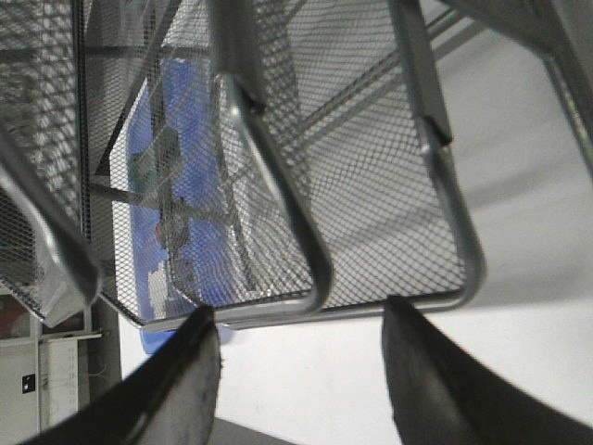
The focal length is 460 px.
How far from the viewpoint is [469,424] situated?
0.063m

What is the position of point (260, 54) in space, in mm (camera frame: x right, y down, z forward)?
(-7, -34, 100)

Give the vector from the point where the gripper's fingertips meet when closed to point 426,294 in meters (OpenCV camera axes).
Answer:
(0.045, -0.002, 0.047)

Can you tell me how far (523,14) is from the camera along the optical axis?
14.9cm

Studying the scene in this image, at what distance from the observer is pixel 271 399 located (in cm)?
36.1

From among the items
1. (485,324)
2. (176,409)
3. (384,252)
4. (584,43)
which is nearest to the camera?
(176,409)

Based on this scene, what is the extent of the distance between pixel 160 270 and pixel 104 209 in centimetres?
5.9

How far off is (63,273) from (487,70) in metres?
0.180

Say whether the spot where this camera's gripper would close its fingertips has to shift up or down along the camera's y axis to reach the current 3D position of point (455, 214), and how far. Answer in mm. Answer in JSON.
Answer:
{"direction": "up", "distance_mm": 31}

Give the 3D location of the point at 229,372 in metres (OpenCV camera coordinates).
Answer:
(-0.059, 0.148, 0.422)

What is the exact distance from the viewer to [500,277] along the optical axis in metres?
0.190

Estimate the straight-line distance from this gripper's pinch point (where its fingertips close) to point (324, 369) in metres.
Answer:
0.199

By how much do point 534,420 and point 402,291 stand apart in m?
0.175

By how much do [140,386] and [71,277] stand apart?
2.6 centimetres

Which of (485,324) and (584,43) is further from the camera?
(485,324)

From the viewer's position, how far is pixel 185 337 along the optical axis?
0.096 metres

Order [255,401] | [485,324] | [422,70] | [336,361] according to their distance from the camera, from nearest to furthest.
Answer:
[422,70] < [485,324] < [336,361] < [255,401]

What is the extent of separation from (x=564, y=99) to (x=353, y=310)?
112 millimetres

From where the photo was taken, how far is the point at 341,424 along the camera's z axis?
0.284 m

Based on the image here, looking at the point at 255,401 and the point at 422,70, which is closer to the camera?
the point at 422,70

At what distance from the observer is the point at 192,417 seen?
0.090m

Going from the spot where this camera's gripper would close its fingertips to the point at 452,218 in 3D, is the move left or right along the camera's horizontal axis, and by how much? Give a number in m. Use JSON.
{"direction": "right", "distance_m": 0.044}

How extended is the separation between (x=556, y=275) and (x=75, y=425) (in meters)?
0.166

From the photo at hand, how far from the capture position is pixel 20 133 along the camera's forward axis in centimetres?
29.6

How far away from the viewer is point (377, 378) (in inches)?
10.01

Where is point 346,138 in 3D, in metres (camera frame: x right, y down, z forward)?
(0.032, -0.043, 0.270)

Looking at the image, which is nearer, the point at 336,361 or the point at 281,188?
the point at 281,188
